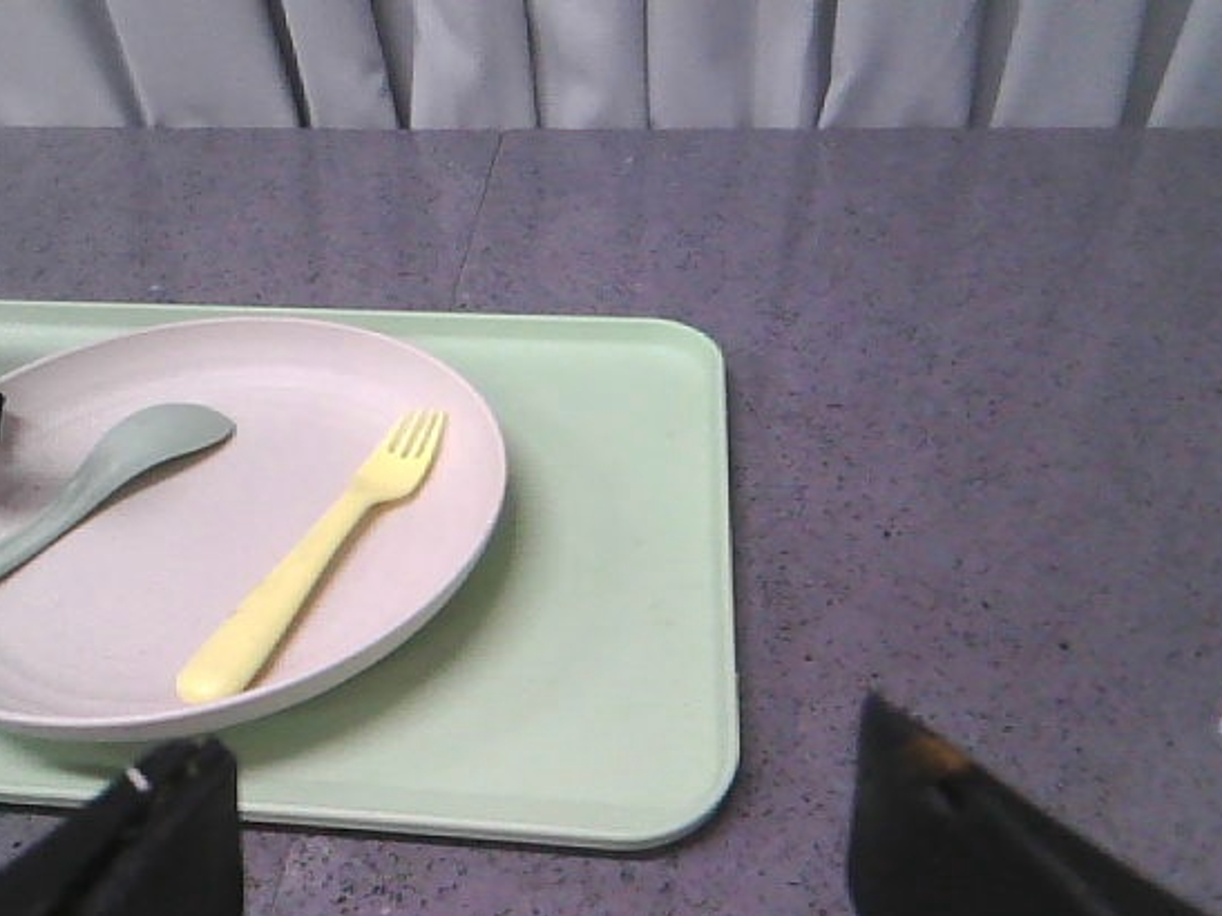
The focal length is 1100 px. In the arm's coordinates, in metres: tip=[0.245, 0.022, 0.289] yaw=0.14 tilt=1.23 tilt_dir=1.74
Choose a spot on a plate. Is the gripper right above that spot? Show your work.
Plate: at (72, 649)
Where the gripper would land: below the picture
Error right in the picture ≈ -0.168 m
Error up in the picture ≈ 0.186 m
Picture right, in the arm's axes = (cos(yaw), sin(yaw)) = (cos(0.14), sin(0.14)) = (0.990, 0.140)
Picture up, in the arm's axes = (-sin(yaw), cos(yaw)) = (-0.140, 0.990)
Move = error right × picture right + error up × picture up = -0.168 × (0.990, 0.140) + 0.186 × (-0.140, 0.990) = (-0.192, 0.161) m
New position = tip + move = (0.245, 0.022) + (-0.192, 0.161) = (0.053, 0.183) m
Distance to move = √((-0.192)² + 0.161²) = 0.251 m
Lined up (within 0.02 m)? 0.251 ≥ 0.02, so no
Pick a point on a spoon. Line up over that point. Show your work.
Spoon: at (157, 434)
Where the gripper would land: below the picture
Error right in the picture ≈ -0.158 m
Error up in the picture ≈ 0.283 m
Picture right, in the arm's axes = (cos(yaw), sin(yaw)) = (cos(0.14), sin(0.14)) = (0.990, 0.140)
Picture up, in the arm's axes = (-sin(yaw), cos(yaw)) = (-0.140, 0.990)
Move = error right × picture right + error up × picture up = -0.158 × (0.990, 0.140) + 0.283 × (-0.140, 0.990) = (-0.196, 0.258) m
New position = tip + move = (0.245, 0.022) + (-0.196, 0.258) = (0.049, 0.280) m
Distance to move = √((-0.196)² + 0.258²) = 0.324 m
Lined up before the move (within 0.02 m)? 0.324 ≥ 0.02, so no
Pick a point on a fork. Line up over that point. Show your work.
Fork: at (392, 474)
Where the gripper would land: below the picture
Error right in the picture ≈ -0.066 m
Error up in the picture ≈ 0.265 m
Picture right, in the arm's axes = (cos(yaw), sin(yaw)) = (cos(0.14), sin(0.14)) = (0.990, 0.140)
Picture up, in the arm's axes = (-sin(yaw), cos(yaw)) = (-0.140, 0.990)
Move = error right × picture right + error up × picture up = -0.066 × (0.990, 0.140) + 0.265 × (-0.140, 0.990) = (-0.102, 0.253) m
New position = tip + move = (0.245, 0.022) + (-0.102, 0.253) = (0.143, 0.275) m
Distance to move = √((-0.102)² + 0.253²) = 0.273 m
Lined up before the move (within 0.02 m)? 0.273 ≥ 0.02, so no
